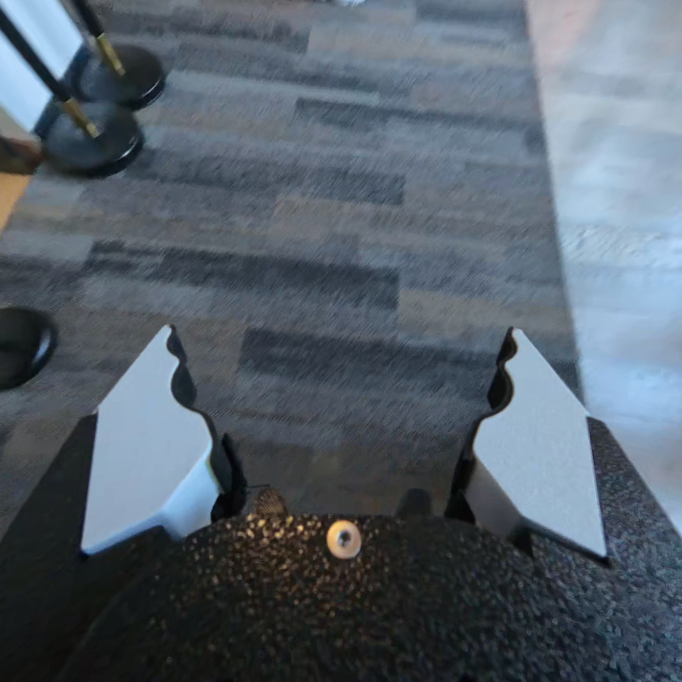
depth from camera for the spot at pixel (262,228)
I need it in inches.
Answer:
38.7 in
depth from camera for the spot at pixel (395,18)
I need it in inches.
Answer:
53.1 in
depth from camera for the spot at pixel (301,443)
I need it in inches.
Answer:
30.7 in
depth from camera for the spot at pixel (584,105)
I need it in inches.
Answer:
47.5 in
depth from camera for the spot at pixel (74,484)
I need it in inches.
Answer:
2.4 in
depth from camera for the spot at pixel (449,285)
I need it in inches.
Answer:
37.0 in
